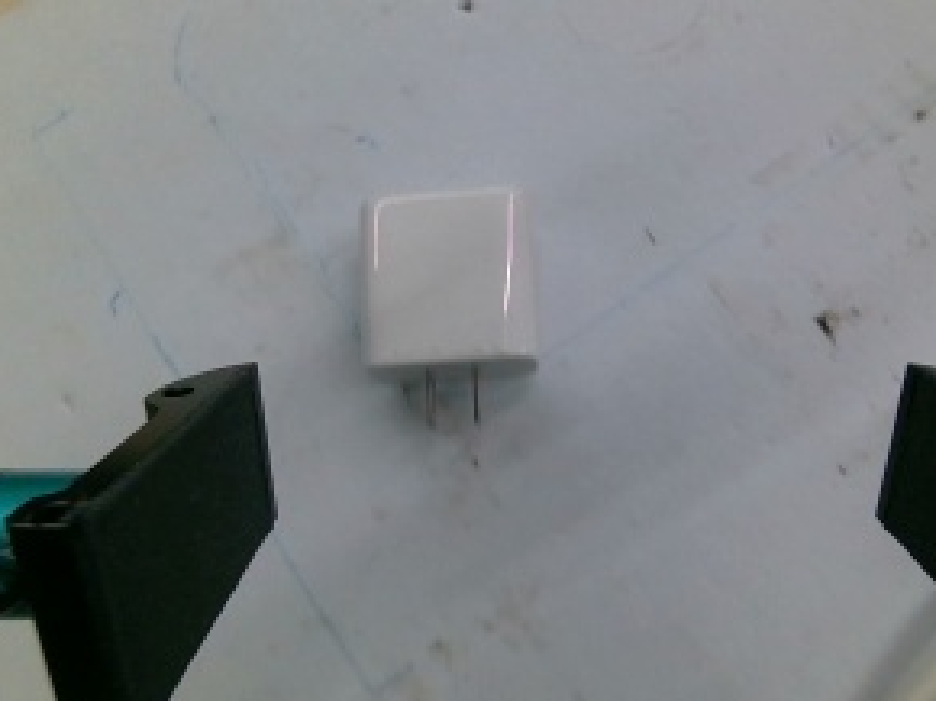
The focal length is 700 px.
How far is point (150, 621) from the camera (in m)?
0.072
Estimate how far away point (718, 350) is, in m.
0.204
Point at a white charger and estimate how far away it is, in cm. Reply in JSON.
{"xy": [453, 279], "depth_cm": 18.1}
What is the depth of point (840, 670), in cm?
18.6
